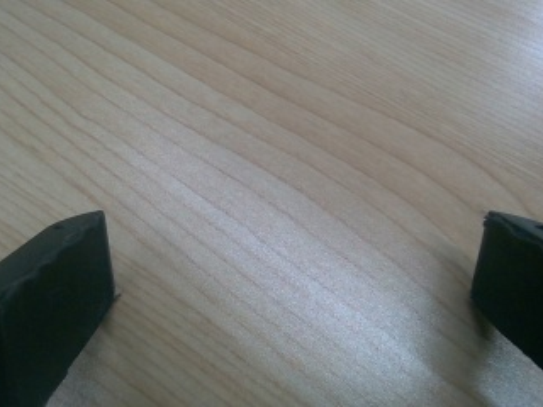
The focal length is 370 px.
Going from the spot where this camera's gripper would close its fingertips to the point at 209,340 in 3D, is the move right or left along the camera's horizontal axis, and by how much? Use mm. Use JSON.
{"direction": "left", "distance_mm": 21}

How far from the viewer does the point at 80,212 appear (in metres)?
0.107

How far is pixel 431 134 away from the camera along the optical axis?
121 mm

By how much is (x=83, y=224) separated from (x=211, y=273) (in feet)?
0.122

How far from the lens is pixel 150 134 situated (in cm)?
11.8

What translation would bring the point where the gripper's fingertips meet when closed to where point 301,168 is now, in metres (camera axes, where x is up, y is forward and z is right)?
(0.017, 0.002, 0.004)

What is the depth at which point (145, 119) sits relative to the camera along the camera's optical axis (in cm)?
12.1

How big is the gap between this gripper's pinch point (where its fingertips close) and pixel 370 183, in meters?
0.028

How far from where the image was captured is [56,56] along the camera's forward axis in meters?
0.132

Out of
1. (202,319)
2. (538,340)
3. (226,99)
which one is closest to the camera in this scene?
(538,340)

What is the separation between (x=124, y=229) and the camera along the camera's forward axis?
0.104 meters

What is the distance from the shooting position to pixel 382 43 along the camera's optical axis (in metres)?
0.139

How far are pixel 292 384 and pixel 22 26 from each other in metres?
0.160

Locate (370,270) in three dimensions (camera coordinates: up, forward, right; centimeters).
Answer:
(-1.8, 10.1, 2.7)

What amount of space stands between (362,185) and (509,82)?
2.79 inches

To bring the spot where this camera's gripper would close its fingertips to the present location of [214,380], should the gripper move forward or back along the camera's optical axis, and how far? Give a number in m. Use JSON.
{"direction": "back", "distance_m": 0.024}

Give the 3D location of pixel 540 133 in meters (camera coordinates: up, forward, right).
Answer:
(0.023, 0.123, 0.088)

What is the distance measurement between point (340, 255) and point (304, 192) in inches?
0.84

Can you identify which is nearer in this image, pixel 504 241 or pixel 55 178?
pixel 504 241

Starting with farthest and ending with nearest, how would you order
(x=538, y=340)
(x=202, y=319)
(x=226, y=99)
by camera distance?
(x=226, y=99) → (x=202, y=319) → (x=538, y=340)

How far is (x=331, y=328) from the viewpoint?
9.5cm

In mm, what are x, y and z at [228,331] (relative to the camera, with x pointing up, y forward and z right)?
(-33, 94, -11)

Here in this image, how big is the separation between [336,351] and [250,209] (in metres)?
0.045

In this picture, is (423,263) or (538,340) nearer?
(538,340)

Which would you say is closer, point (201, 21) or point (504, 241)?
point (504, 241)

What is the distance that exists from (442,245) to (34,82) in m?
0.144

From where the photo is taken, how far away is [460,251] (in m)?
0.104
